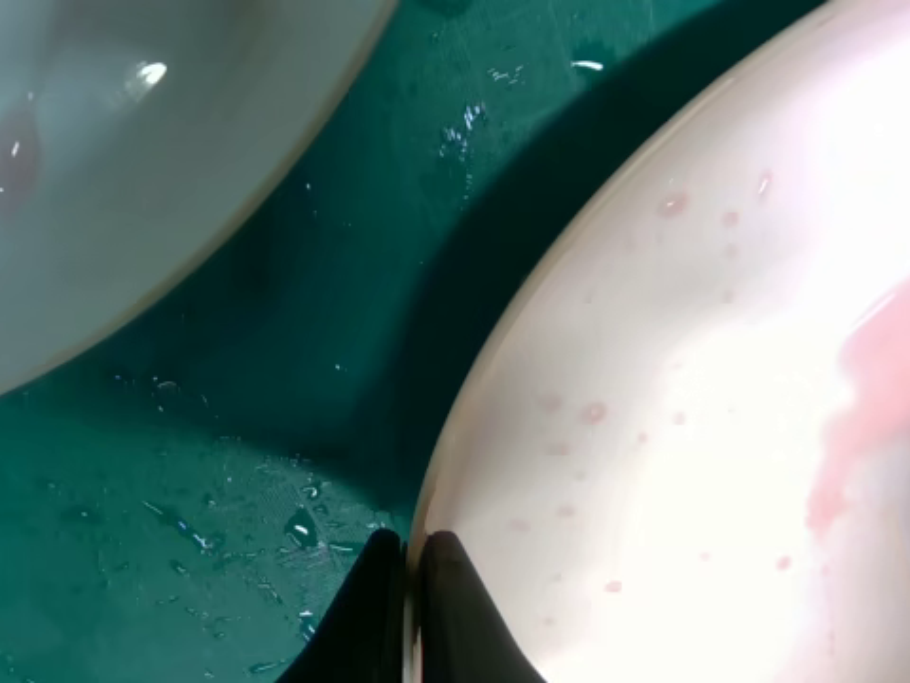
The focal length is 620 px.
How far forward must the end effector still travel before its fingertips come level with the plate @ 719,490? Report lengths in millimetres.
Around 16 millimetres.
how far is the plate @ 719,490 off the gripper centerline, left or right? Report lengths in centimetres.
Right 5.6 centimetres.
